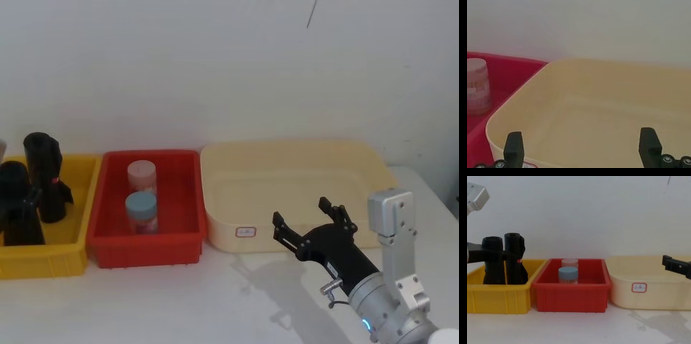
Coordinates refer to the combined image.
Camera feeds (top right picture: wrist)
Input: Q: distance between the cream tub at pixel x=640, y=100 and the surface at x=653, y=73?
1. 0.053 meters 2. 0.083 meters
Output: 1. 0.053 meters
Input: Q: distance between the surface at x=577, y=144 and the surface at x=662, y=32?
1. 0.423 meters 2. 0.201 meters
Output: 2. 0.201 meters
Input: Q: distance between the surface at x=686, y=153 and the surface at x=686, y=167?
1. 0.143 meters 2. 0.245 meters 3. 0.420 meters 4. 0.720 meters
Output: 2. 0.245 meters
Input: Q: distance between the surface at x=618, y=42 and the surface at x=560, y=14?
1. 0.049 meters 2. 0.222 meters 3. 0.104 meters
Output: 3. 0.104 meters
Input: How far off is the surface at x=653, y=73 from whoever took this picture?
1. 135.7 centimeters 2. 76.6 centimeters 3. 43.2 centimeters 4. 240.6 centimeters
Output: 3. 43.2 centimeters
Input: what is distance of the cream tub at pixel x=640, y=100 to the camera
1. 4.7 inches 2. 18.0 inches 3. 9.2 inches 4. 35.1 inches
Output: 2. 18.0 inches
